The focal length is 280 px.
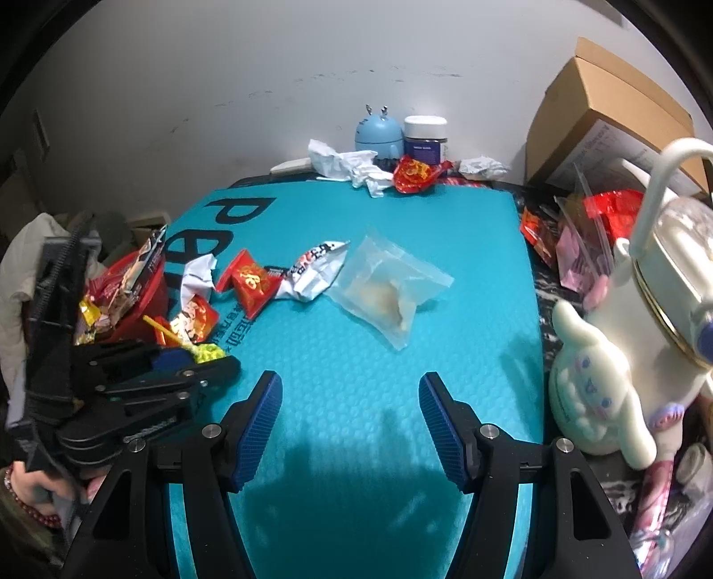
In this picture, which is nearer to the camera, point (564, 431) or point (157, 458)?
point (157, 458)

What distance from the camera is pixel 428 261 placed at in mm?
259

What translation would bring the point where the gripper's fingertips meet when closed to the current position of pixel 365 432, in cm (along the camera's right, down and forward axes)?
(0.8, 4.4, 3.1)

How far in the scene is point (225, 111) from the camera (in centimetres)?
45.8

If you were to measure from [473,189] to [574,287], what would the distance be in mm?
204

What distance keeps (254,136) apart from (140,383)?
569 mm

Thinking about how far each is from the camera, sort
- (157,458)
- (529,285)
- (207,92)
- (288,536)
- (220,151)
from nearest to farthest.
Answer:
(157,458)
(288,536)
(529,285)
(207,92)
(220,151)

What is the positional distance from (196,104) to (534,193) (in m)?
0.743

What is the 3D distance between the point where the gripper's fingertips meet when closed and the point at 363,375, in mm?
62

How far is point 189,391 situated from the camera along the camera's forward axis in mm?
132

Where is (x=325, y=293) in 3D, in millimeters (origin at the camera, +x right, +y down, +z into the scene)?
(-23, -10, 249)

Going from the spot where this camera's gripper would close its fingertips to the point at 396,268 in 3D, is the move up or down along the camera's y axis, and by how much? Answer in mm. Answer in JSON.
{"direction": "up", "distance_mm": 63}

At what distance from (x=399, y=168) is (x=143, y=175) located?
892mm

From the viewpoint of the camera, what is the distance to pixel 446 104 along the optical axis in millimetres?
345

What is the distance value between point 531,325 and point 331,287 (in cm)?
17.6

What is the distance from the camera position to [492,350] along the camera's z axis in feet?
0.584

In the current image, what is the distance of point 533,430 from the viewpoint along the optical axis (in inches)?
5.17

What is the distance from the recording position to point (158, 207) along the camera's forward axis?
776mm

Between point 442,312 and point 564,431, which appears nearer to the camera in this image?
point 564,431

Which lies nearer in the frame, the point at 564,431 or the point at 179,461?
the point at 179,461

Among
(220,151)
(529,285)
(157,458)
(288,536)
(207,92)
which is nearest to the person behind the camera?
(157,458)

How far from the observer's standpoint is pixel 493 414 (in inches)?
5.77

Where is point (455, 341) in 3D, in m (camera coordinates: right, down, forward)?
(0.077, 0.027, 0.192)

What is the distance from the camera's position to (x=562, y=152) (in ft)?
0.716

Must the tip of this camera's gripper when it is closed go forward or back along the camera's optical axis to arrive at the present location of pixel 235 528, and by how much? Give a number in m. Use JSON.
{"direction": "back", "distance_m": 0.085}

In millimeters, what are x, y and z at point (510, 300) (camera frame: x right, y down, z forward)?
(134, -3, 204)

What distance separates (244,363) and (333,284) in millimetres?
104
